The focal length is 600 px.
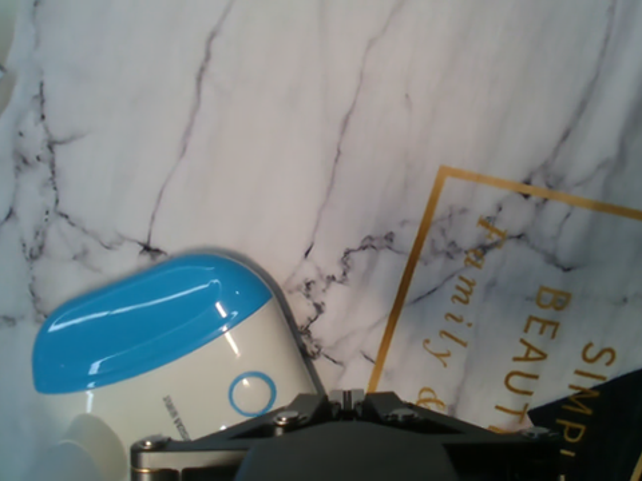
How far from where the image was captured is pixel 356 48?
1.105 feet

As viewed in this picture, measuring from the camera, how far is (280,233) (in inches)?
14.26

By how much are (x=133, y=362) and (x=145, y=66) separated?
0.558 ft

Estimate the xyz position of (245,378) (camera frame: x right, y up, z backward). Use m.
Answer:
(-0.043, -0.078, -0.347)

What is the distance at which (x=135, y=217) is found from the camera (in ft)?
1.22

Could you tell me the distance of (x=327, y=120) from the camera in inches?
13.63

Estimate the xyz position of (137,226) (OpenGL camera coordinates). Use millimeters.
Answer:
(-111, 9, -373)

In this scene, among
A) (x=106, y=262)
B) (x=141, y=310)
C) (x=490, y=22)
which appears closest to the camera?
(x=490, y=22)

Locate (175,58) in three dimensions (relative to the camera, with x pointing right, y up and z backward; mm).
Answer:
(-83, 104, -351)

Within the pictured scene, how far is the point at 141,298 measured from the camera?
0.35 metres

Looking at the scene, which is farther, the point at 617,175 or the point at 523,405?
the point at 523,405

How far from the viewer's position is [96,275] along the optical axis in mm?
383

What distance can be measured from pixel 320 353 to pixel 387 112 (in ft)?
0.49

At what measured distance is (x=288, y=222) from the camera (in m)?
0.36

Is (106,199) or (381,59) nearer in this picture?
(381,59)

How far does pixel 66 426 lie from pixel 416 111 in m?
0.28

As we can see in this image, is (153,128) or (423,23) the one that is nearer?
(423,23)

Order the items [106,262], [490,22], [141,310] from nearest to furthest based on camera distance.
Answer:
1. [490,22]
2. [141,310]
3. [106,262]

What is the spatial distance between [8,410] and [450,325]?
29.0cm

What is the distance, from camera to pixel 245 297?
0.35 m

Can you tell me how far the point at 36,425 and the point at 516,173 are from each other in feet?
1.12

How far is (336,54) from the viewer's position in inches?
13.34

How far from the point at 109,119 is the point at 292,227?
0.12 m
